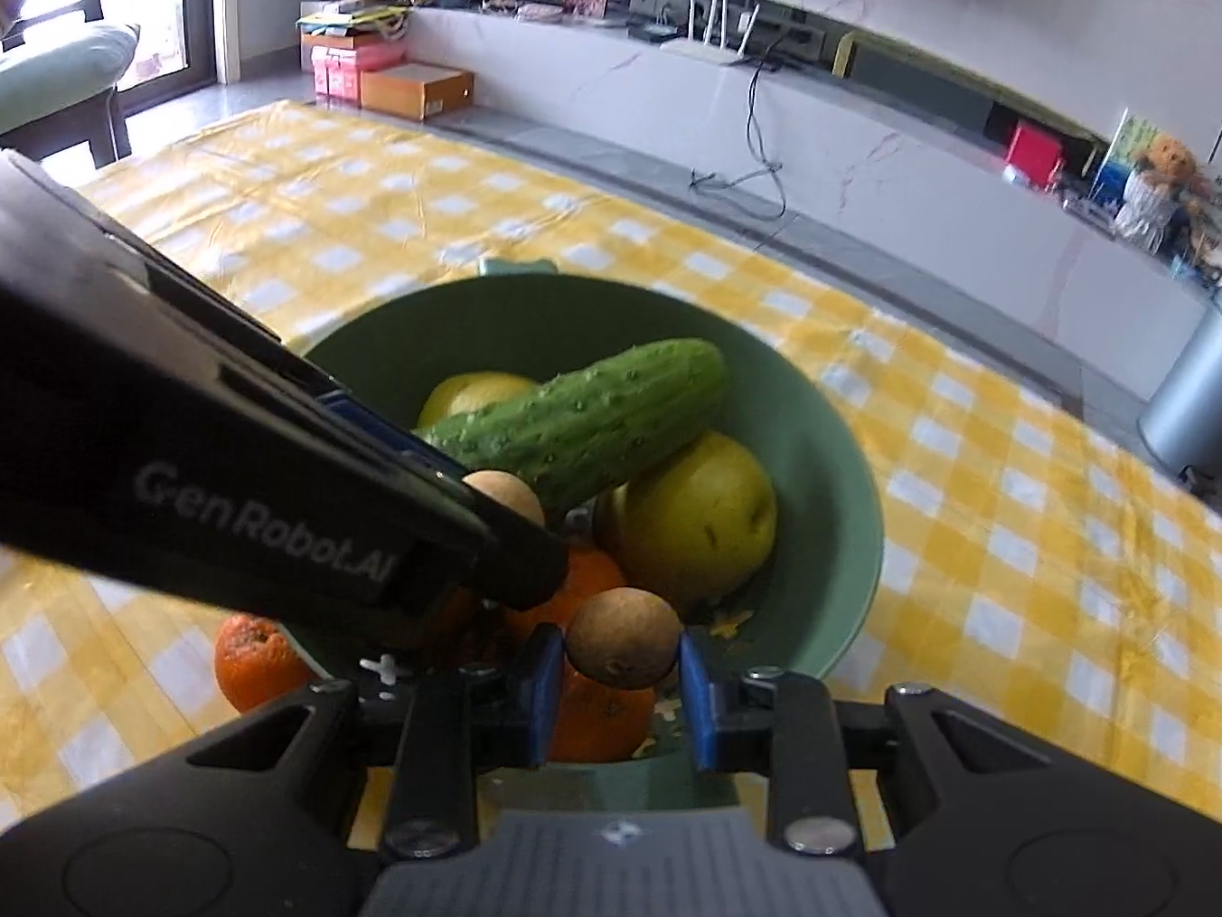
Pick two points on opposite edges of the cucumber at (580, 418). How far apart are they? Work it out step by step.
True size ≈ 3.6 cm
Endpoints: (564, 375), (606, 487)
Apparent size = √((606 - 564)² + (487 - 375)²) = 120 px
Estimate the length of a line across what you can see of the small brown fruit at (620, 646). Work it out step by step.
True size ≈ 2.1 cm
Endpoints: (610, 686), (635, 590)
Apparent size = √((635 - 610)² + (686 - 590)²) = 99 px
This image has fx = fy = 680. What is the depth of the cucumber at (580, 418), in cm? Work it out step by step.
Distance = focal length × true size / apparent size = 680 × 3.6 / 120 = 20.4 cm
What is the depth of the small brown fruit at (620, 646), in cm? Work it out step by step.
Distance = focal length × true size / apparent size = 680 × 2.1 / 99 = 14.4 cm
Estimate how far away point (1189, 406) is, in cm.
102.6
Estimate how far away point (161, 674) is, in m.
0.197
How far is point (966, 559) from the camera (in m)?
0.294
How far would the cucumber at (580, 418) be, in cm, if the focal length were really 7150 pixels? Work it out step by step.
Distance = focal length × true size / apparent size = 7150 × 3.6 / 120 = 214.5 cm
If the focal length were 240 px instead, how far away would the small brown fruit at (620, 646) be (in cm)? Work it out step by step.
Distance = focal length × true size / apparent size = 240 × 2.1 / 99 = 5.1 cm
